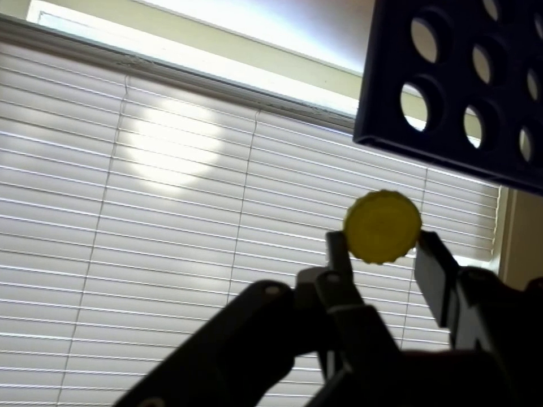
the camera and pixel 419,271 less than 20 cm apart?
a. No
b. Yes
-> b. Yes
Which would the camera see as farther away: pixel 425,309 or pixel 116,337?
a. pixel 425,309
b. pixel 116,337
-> a. pixel 425,309
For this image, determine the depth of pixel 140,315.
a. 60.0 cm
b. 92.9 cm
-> a. 60.0 cm
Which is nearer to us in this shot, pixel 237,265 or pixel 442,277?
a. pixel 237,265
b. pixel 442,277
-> b. pixel 442,277
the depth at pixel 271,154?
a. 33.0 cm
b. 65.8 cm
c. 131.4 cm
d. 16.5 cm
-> b. 65.8 cm
